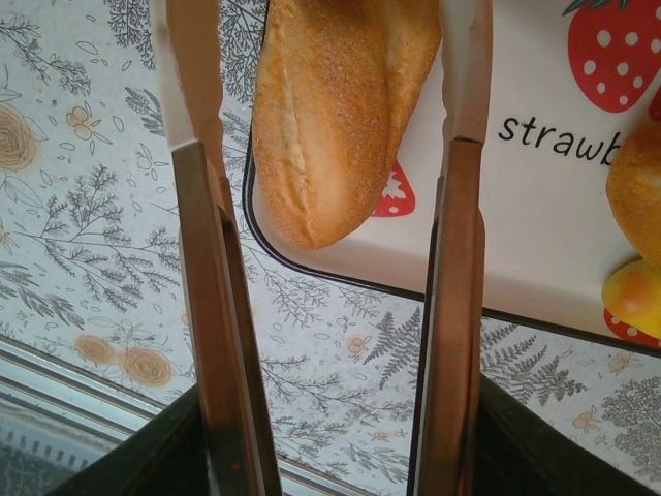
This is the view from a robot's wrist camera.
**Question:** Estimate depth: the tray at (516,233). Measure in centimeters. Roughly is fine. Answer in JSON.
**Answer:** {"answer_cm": 23}

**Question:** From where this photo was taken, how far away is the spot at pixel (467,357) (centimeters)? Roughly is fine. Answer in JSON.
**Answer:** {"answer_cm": 7}

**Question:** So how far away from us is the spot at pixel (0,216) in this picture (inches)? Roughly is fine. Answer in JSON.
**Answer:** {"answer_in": 10}

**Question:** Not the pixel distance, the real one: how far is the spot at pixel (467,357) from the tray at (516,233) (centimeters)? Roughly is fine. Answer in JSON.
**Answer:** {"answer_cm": 18}

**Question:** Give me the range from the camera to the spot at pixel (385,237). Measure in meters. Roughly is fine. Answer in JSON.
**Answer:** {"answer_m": 0.24}

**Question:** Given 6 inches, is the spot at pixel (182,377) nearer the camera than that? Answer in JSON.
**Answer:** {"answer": false}

